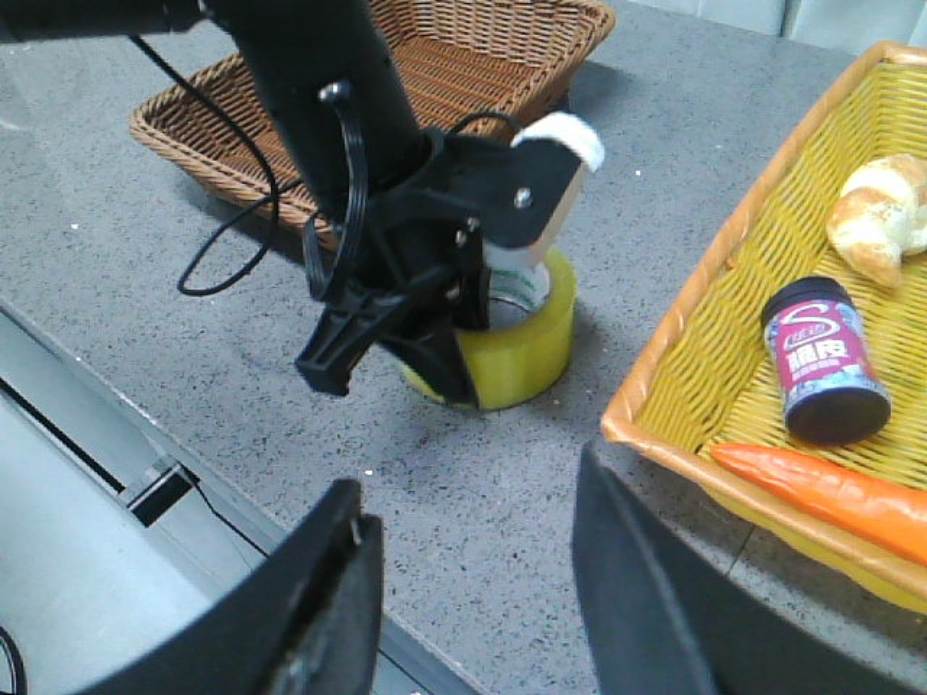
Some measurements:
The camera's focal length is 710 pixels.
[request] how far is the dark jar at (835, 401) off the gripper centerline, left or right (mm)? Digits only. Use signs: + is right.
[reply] 173
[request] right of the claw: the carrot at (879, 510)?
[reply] Yep
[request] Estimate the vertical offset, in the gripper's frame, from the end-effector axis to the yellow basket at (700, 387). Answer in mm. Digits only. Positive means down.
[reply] 85
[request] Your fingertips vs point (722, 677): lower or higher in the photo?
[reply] Higher
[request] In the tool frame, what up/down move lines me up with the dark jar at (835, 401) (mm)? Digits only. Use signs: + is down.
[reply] 80
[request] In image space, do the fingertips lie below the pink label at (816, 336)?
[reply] Yep
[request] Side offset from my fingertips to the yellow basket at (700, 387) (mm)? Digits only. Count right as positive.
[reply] 119
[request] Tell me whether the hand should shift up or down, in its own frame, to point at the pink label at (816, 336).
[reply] down
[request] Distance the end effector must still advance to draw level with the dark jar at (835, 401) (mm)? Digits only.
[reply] 211
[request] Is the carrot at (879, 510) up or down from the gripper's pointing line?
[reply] down
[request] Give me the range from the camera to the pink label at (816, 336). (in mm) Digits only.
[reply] 361
